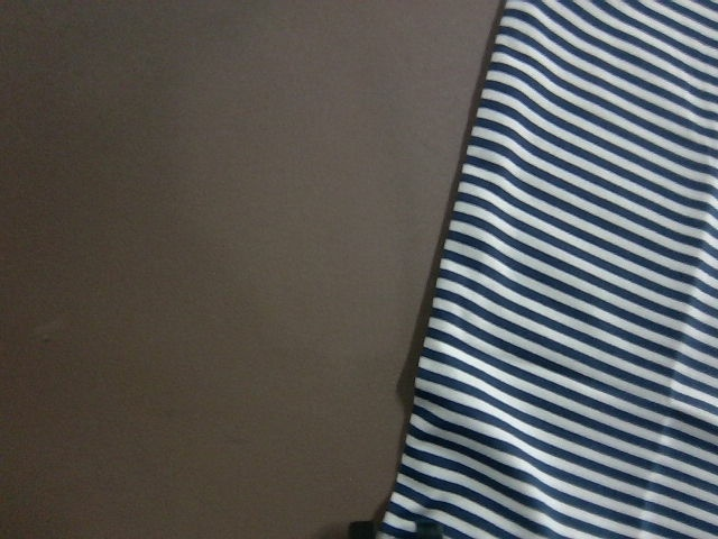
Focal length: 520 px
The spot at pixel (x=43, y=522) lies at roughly 16.3 cm from the camera.
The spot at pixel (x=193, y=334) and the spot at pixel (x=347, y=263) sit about 5.5 cm from each other.
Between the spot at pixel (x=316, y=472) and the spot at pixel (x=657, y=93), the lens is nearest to the spot at pixel (x=316, y=472).
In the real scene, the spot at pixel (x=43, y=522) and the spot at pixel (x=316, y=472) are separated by 8.7 cm, point to point.
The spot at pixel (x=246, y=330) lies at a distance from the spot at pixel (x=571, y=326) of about 11.7 cm.
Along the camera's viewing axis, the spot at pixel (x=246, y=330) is 17.1 cm out.
